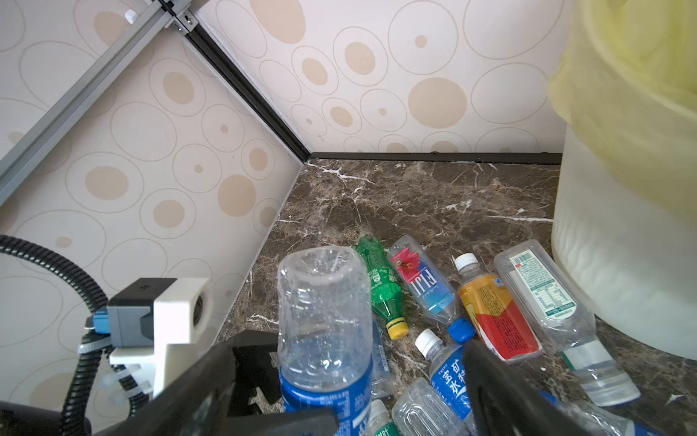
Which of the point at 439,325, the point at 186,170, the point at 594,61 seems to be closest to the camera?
the point at 594,61

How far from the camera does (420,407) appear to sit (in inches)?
11.31

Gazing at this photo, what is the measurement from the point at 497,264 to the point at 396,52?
0.338m

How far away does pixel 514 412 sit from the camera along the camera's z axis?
6.2 cm

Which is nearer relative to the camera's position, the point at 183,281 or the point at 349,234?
the point at 183,281

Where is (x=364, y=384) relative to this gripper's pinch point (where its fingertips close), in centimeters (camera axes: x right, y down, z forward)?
(1.1, 4.7, 5.6)

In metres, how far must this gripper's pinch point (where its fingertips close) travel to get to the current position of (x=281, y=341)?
0.069

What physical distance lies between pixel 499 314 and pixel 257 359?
0.272m

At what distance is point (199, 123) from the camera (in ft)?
1.819

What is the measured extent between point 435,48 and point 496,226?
0.904 feet

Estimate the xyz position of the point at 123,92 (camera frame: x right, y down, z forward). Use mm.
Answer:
(-414, -213, 449)

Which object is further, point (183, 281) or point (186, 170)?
point (186, 170)

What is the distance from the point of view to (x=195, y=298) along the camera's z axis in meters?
0.148

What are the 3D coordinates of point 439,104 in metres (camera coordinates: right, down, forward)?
(0.167, -0.191, 0.445)

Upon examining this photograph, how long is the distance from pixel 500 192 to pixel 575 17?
30.6 cm

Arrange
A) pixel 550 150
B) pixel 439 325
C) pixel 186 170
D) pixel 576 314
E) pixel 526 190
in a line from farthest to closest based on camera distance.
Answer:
pixel 186 170, pixel 550 150, pixel 526 190, pixel 439 325, pixel 576 314

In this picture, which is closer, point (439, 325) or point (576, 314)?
point (576, 314)

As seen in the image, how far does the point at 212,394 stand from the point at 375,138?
1.882 feet

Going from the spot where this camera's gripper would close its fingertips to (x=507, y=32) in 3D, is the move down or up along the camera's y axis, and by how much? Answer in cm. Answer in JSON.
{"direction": "up", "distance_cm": 27.2}

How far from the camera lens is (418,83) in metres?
0.427

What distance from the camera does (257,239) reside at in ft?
2.344

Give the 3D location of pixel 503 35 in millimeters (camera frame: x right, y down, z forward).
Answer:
(204, -221, 318)

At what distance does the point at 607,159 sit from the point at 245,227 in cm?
69.2

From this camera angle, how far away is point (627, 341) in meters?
0.273

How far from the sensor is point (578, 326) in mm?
259

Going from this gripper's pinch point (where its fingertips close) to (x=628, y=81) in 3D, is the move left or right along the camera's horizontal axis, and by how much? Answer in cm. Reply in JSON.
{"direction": "right", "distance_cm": 12.9}

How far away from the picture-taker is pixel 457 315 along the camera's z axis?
334 mm
